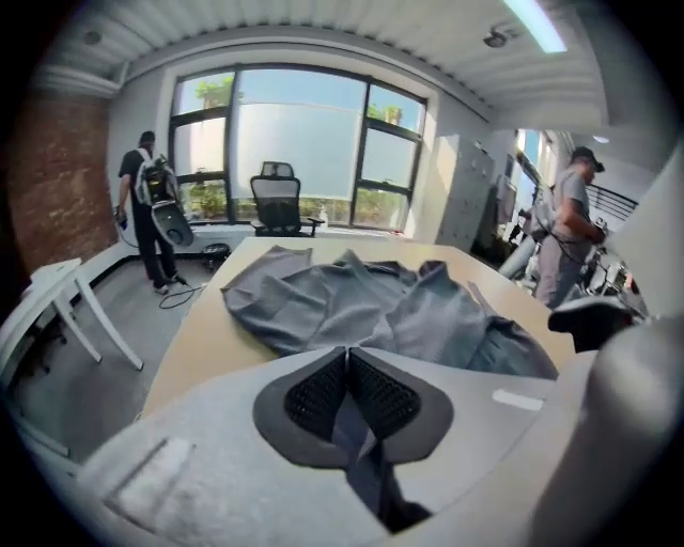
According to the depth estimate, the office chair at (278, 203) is 1.5m from the camera.
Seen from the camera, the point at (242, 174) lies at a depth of 1.7m.
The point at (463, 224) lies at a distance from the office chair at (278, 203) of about 2.3m.
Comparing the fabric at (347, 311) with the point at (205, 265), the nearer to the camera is the fabric at (347, 311).
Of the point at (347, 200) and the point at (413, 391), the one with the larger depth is the point at (347, 200).
